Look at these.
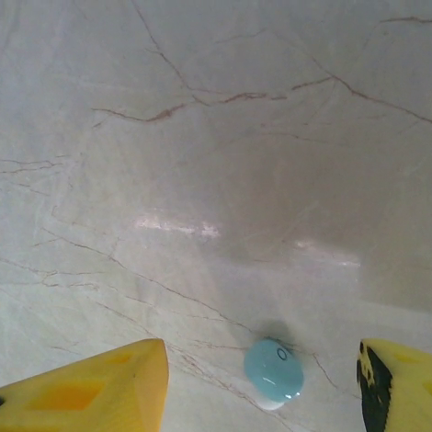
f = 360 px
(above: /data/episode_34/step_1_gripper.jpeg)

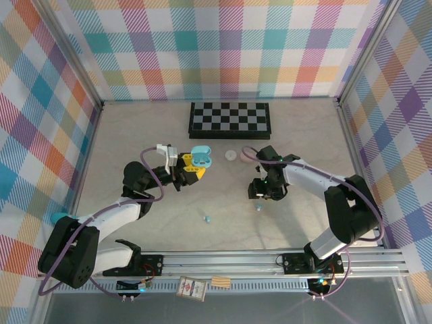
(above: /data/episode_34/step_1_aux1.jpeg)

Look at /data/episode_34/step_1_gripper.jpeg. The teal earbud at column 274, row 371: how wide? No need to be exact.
Close to 2 centimeters.

